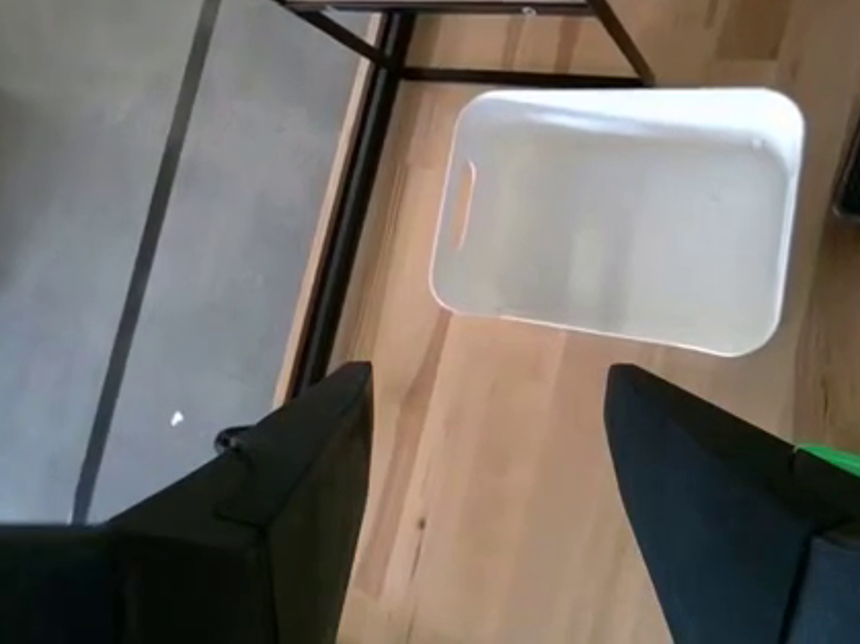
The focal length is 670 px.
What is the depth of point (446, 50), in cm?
52.7
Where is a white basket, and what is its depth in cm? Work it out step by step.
Location: (622, 214)
Edges: (599, 333), (636, 90)
Span in the image = sqrt((636 - 599)^2 + (333 - 90)^2) = 246 px
Physical span ≈ 15.6 cm
Distance from the camera = focal length * physical span / span in the image = 670 * 15.6 / 246 = 42.5 cm
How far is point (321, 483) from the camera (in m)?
0.072
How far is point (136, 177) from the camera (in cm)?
206.2
